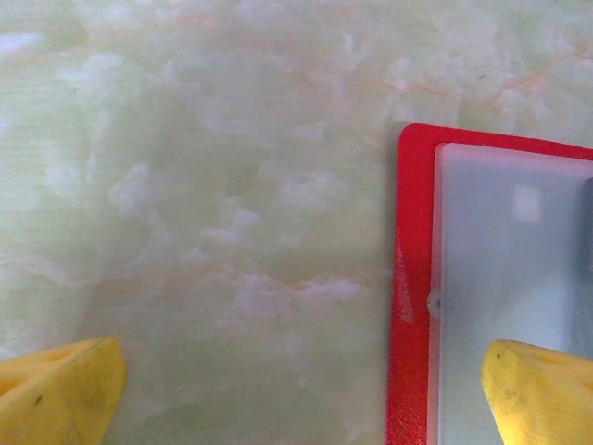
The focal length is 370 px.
I want to know how far the spot at (x=473, y=399) is from the camera. Answer: Approx. 10.3 cm.
The spot at (x=190, y=240) — depth? Answer: Approx. 10.3 cm.
Quick one: depth of the spot at (x=417, y=395)? Answer: Approx. 10.0 cm.
Can you estimate how far the spot at (x=103, y=329) is from the spot at (x=527, y=171)? Answer: Approx. 13.8 cm.
Along the viewing direction, how far away is the spot at (x=95, y=127)? Answer: Approx. 10.7 cm.
how far away is the spot at (x=527, y=171) from the camera in this shot Answer: Approx. 11.9 cm.
